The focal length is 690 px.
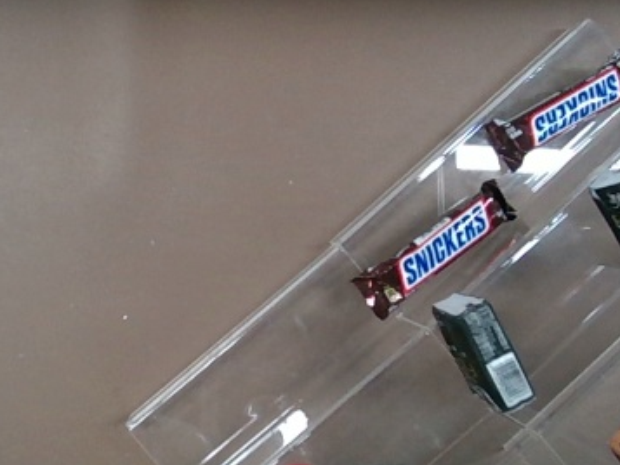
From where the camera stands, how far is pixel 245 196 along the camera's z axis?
0.60m

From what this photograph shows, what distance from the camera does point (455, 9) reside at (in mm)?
638

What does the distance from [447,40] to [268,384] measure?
34.2cm

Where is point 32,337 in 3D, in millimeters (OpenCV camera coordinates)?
(-238, 91, 569)

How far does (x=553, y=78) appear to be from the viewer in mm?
643

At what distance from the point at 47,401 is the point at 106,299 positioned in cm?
10.2

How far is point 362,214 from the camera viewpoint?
615 mm

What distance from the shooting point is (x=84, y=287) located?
575mm

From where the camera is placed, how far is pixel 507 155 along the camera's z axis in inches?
23.24

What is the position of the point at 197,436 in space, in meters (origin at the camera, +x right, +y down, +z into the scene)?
(-0.097, 0.176, 0.584)

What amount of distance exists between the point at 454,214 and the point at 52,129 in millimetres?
342

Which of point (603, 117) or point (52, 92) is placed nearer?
point (52, 92)

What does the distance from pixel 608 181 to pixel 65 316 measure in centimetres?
43.5

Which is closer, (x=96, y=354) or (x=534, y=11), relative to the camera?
(x=96, y=354)

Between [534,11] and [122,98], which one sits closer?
[122,98]

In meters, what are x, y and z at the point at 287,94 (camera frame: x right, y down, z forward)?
(-0.020, -0.122, 0.609)

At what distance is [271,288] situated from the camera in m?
0.60

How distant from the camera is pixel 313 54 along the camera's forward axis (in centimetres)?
61.5

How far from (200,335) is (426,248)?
20.5 centimetres

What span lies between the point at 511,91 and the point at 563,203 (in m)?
0.11

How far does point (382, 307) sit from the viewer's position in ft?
1.74
